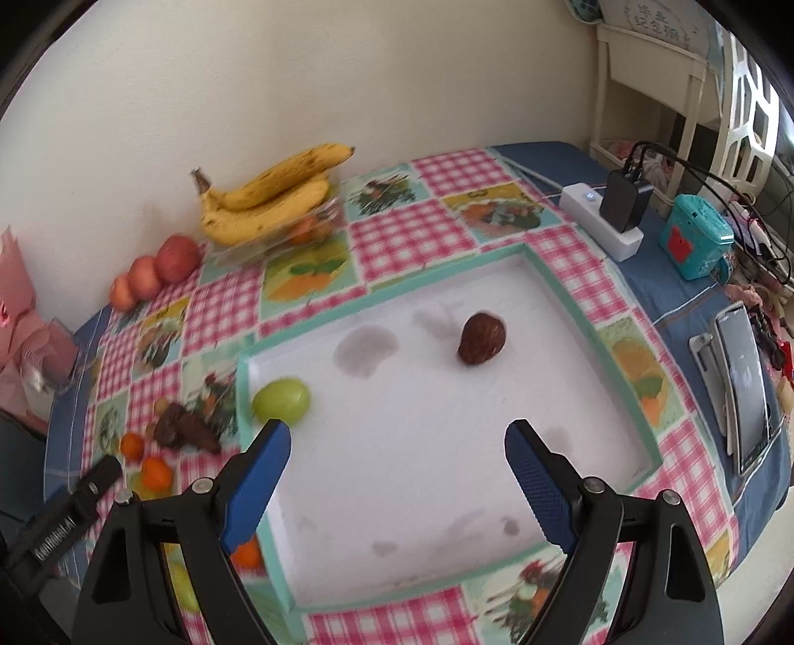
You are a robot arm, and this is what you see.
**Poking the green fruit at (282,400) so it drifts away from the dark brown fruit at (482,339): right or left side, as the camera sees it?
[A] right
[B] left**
[A]

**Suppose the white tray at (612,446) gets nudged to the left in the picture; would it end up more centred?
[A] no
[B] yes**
[B]

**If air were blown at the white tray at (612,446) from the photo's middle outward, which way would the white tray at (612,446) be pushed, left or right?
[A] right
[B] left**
[A]

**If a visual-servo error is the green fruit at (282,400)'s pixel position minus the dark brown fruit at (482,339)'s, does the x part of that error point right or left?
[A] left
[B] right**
[A]

